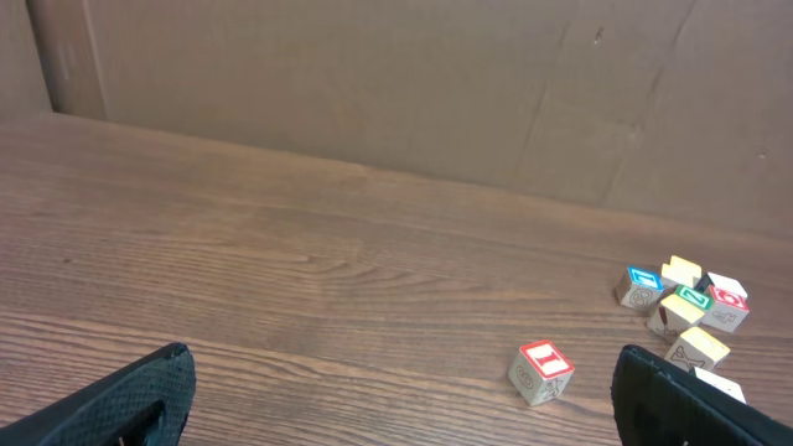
From the camera's view, would pushing the yellow-faced cube near 698,351 on its left side make it slide toward the pale cube near 540,371?
(A) yes
(B) no
(B)
If horizontal pixel positions are counted from the image's right edge, is the yellow-faced cube near 698,351's value smaller or larger than the gripper's?
(A) larger
(B) smaller
(B)
